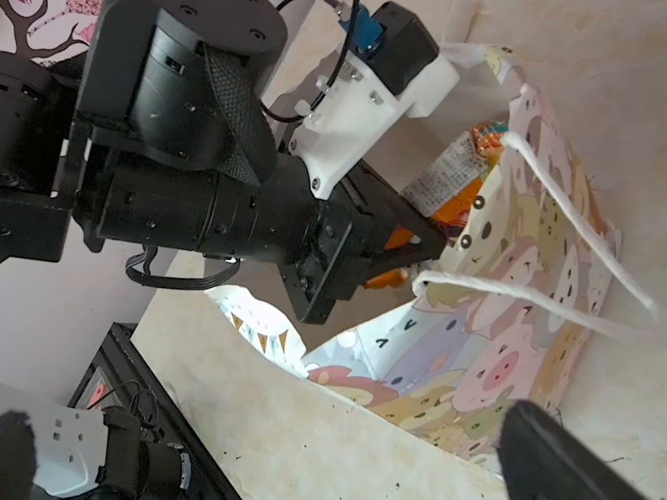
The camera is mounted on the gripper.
Checking the spot at pixel (301, 493) against the spot at pixel (229, 304), the farther from the camera turns out to be the spot at pixel (301, 493).
From the look of it, the spot at pixel (336, 92) is 243 mm from the camera.
The spot at pixel (663, 21) is at a depth of 471 mm.
The segment joining the spot at pixel (301, 493) and the spot at pixel (443, 278) has a length of 374 mm.
In the real scene, the spot at pixel (137, 48) and the spot at pixel (229, 304) are separated by 178 mm, point to point.
Between the spot at pixel (336, 92) and the spot at pixel (19, 355), the distance is 744 mm.
